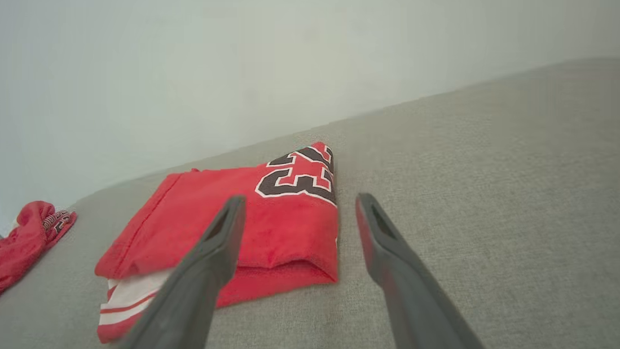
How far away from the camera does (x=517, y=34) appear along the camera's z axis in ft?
1.561

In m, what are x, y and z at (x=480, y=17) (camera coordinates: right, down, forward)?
(0.297, -0.273, 0.470)

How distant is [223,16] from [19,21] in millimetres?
466

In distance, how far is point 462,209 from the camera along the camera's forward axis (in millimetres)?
203

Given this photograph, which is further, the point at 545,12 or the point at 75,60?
the point at 75,60

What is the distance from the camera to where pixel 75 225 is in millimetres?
416

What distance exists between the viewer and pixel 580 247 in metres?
0.156

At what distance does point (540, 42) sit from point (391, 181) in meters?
0.474

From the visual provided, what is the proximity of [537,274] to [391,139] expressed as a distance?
0.634 ft

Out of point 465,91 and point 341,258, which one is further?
point 465,91

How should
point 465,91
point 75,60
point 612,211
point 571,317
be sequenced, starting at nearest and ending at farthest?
point 571,317
point 612,211
point 465,91
point 75,60

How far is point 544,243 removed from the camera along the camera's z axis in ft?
0.541

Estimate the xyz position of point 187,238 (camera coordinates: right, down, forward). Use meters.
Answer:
(-0.099, 0.051, 0.220)

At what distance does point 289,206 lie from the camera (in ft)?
0.702

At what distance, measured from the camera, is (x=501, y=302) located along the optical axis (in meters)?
0.148

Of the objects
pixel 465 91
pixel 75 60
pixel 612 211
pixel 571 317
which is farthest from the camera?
pixel 75 60

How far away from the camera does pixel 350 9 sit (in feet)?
1.592

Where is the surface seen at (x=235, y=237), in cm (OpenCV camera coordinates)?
(-2.4, 2.0, 8.9)

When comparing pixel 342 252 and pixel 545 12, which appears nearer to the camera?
pixel 342 252

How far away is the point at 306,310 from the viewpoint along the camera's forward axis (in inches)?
7.04

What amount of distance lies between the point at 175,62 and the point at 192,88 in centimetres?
5.9

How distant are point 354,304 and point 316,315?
0.082 feet

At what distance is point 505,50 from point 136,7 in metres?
0.700
